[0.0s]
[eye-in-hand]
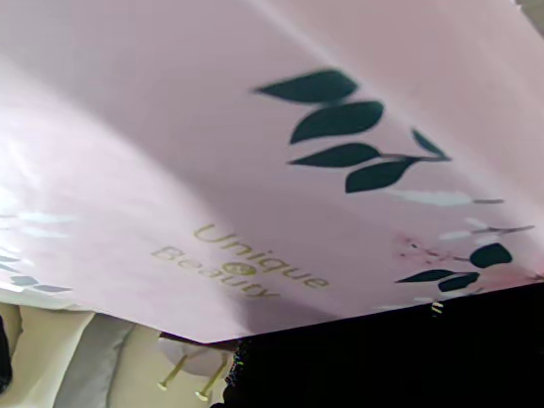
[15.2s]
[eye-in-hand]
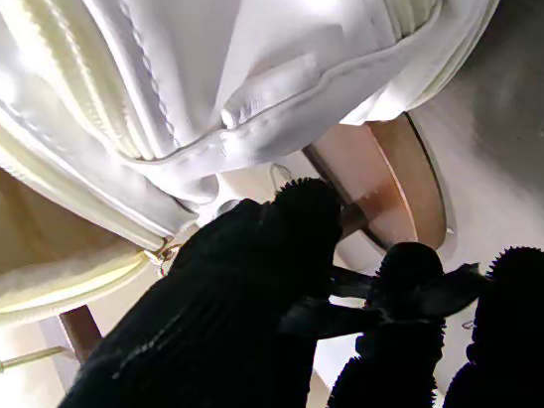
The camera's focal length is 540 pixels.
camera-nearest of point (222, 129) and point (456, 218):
point (222, 129)
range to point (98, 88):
3in
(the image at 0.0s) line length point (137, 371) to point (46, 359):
7in
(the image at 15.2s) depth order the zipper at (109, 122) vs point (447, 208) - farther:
point (447, 208)
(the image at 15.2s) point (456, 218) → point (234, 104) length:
4in
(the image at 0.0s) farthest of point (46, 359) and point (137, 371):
point (46, 359)
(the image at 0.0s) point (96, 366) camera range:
28in
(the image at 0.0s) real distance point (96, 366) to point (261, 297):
26in
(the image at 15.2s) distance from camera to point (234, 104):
4in
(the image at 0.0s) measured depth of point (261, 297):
4in
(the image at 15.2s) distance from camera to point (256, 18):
4in
